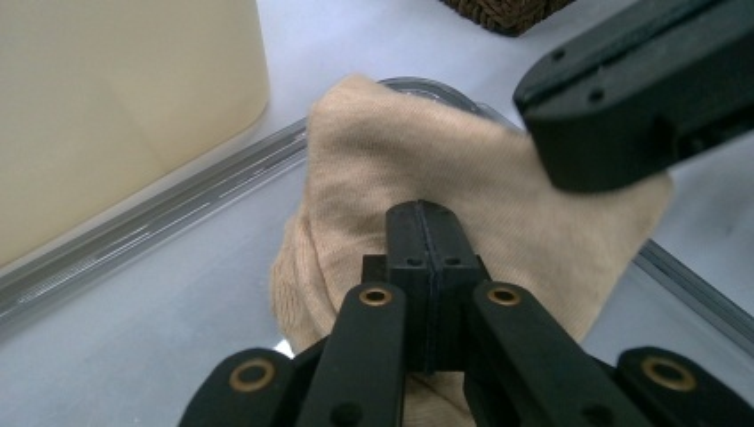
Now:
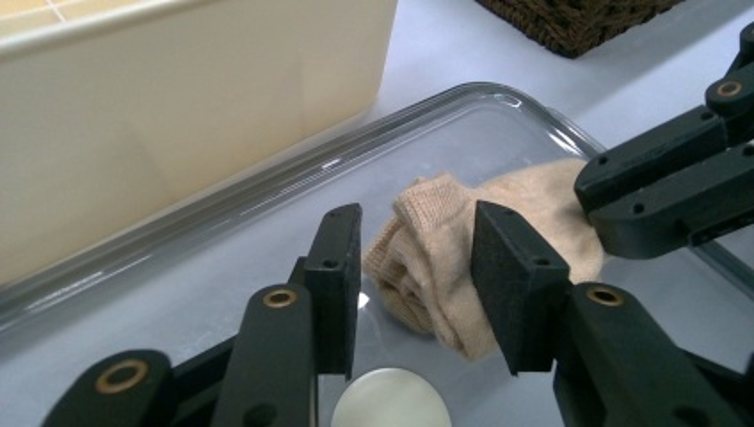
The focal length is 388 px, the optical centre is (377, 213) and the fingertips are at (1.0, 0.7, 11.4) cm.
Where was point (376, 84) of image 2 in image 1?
[263, 86]
